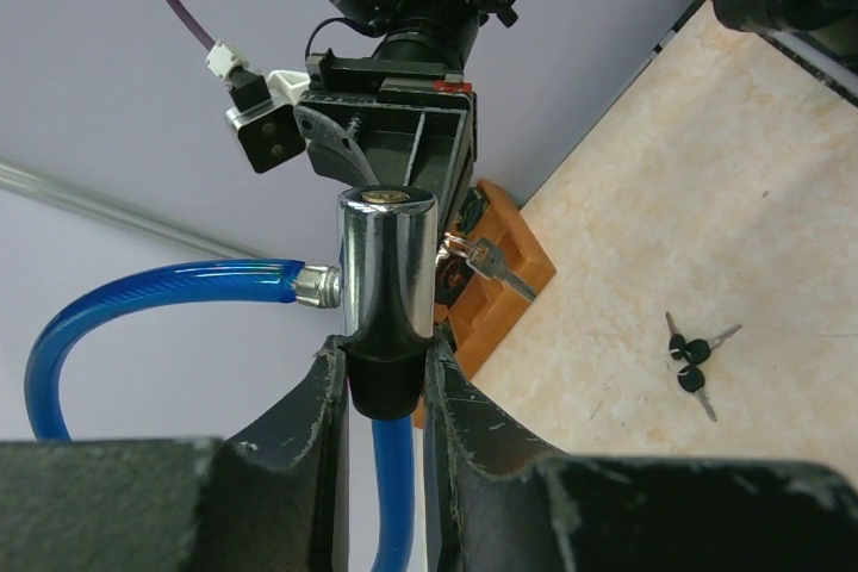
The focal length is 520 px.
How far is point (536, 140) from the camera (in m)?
0.824
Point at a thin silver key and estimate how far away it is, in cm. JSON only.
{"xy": [484, 259], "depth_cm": 25.2}
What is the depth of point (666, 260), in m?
0.531
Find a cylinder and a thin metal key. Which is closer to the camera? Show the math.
Cylinder: at (386, 213), depth ~ 11.4 cm
Thin metal key: at (691, 375), depth ~ 45.7 cm
Comparison: 11.4 < 45.7
Closer to the camera: cylinder
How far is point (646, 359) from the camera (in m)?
0.512
